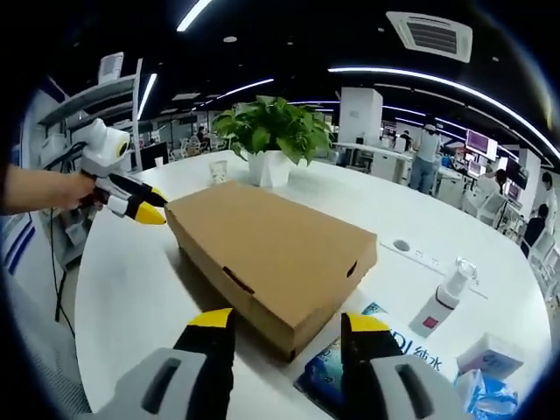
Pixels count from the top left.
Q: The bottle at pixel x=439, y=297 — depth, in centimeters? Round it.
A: 12 centimeters, roughly.
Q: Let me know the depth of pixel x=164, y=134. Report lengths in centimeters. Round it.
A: I'd say 490 centimeters.
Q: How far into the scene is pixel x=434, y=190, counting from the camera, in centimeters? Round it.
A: It's roughly 212 centimeters from the lens.
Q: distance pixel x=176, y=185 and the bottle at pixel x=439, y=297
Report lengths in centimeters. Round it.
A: About 86 centimeters apart.
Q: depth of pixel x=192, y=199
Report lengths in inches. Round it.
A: 10 inches from the camera.
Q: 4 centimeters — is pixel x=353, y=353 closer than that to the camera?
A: No
